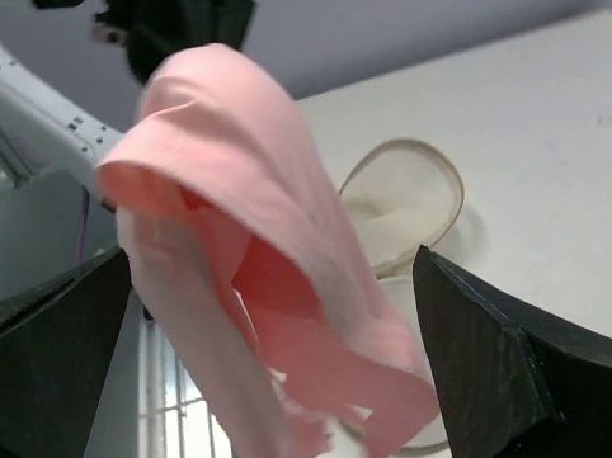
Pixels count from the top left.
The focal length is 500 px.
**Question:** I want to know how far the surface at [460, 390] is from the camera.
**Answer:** About 111 millimetres

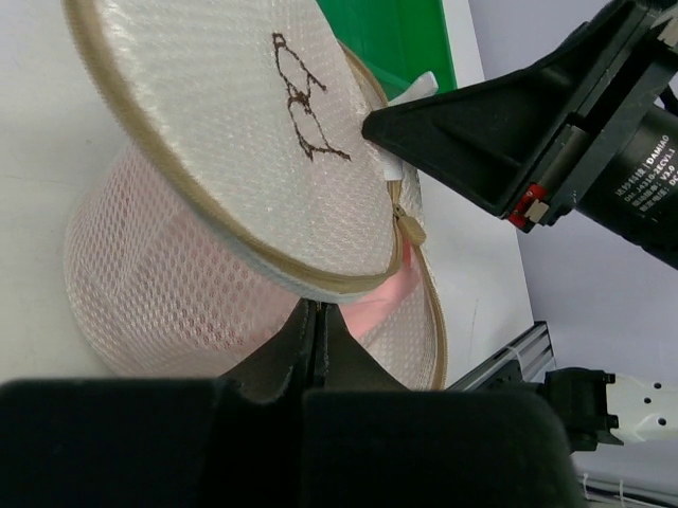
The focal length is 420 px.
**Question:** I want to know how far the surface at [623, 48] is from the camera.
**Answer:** About 161 millimetres

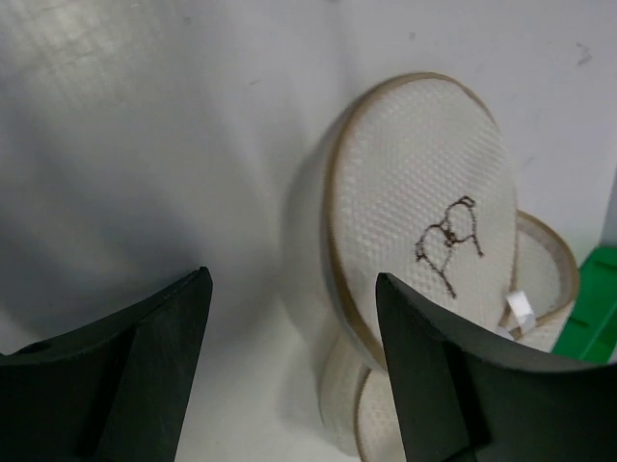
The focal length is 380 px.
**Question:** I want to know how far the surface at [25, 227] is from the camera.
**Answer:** About 109 millimetres

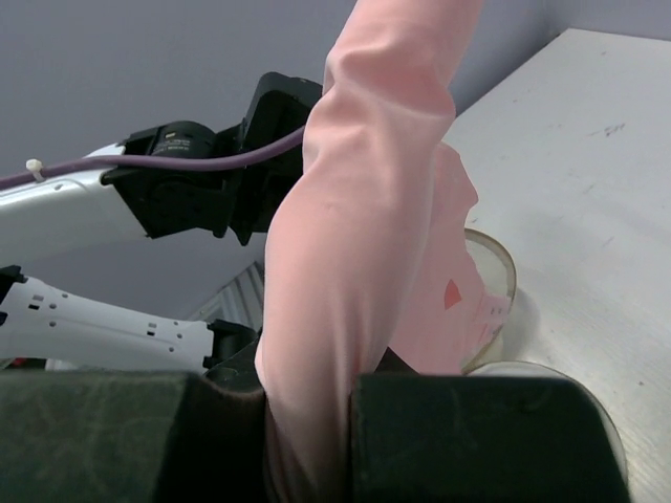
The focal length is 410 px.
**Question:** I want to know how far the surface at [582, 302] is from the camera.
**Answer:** About 435 millimetres

